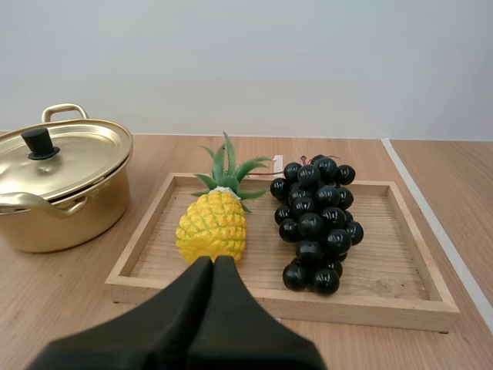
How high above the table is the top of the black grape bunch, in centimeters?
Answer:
6.8 centimeters
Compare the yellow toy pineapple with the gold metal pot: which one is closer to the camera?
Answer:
The yellow toy pineapple
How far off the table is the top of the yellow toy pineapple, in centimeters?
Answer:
6.9 centimeters
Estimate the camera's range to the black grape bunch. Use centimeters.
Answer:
23.4 centimeters
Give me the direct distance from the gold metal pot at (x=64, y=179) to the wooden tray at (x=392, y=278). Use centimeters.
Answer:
29.8 centimeters
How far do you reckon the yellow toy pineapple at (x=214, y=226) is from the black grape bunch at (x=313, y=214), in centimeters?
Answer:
7.8 centimeters
